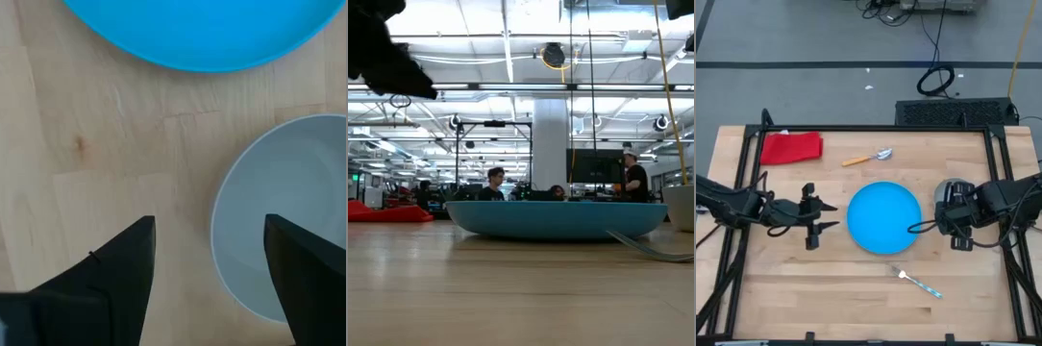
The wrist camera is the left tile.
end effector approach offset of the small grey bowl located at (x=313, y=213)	147 millimeters
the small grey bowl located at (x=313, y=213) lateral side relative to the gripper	right
